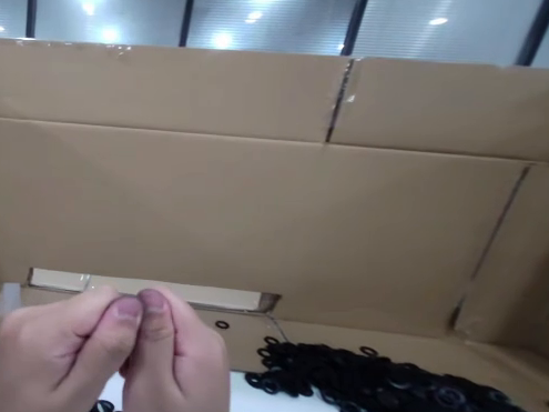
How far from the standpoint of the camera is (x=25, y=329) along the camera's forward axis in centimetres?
13.3

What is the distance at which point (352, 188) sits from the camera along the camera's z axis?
2.423 feet

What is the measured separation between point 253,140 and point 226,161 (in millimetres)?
62

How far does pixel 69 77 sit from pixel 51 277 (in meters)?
0.528

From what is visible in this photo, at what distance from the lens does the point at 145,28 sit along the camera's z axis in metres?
2.431

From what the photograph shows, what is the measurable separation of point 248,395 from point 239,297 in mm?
315

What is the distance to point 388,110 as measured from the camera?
705 millimetres

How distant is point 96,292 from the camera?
0.158 m

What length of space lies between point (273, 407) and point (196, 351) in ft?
1.473

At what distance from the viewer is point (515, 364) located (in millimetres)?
906

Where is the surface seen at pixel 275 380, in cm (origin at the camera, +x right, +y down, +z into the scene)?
(-0.5, 34.0, 58.2)

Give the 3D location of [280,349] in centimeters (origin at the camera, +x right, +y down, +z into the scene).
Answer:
(0.3, 31.5, 65.9)

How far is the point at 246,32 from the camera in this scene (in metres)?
3.267

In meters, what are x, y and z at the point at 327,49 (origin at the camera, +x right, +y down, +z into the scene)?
(0.329, -1.442, 2.790)

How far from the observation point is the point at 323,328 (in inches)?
31.34

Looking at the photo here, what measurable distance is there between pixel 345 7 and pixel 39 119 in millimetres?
2654

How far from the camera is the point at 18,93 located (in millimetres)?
472
